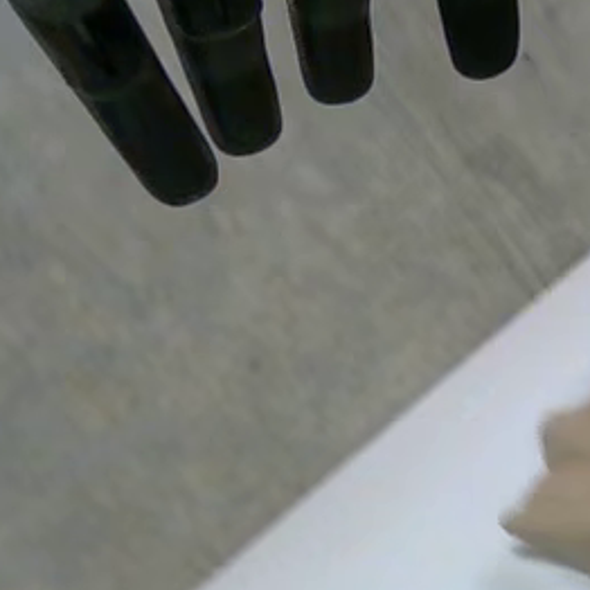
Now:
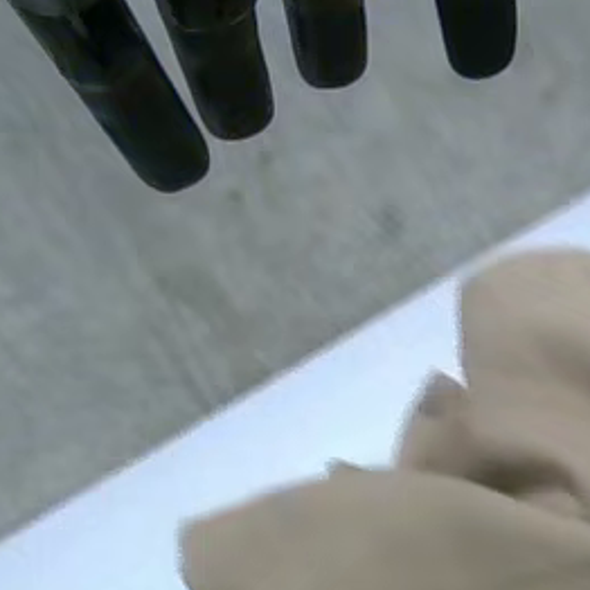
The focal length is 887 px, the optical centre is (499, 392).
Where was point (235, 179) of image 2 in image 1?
[525, 39]
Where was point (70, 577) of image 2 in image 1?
[455, 446]
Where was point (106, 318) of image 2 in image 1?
[423, 206]
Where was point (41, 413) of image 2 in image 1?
[376, 314]
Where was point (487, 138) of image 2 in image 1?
out of view
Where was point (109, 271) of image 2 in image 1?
[419, 154]
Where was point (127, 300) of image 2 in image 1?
[440, 184]
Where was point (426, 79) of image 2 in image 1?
out of view
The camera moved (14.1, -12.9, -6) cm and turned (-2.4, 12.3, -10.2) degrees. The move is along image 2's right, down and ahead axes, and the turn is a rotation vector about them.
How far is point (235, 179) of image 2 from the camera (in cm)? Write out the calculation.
In image 1: (525, 39)
Lens distortion: small
Without the rotation = (525, 39) rotated by (2.4, -12.3, 10.2) degrees = (400, -15)
Shift in y = -15 - 179 = -194 px
Pixels from centre = -15 - 392 = -407 px
Depth = (focal length * move down - pixels from centre * move ahead) / shift = (887 * (-12.9) - (-407) * (-6)) / (-194) = (-11442.3 - 2442) / (-194) = -13884.3 / (-194) = 71.6 cm
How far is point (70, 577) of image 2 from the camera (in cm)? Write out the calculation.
In image 1: (455, 446)
Lens distortion: small
Without the rotation = (455, 446) rotated by (2.4, -12.3, 10.2) degrees = (254, 384)
Shift in y = 384 - 577 = -193 px
Pixels from centre = 384 - 392 = -8 px
Depth = (focal length * move down - pixels from centre * move ahead) / shift = (887 * (-12.9) - (-8) * (-6)) / (-193) = (-11442.3 - 48) / (-193) = -11490.3 / (-193) = 59.5 cm
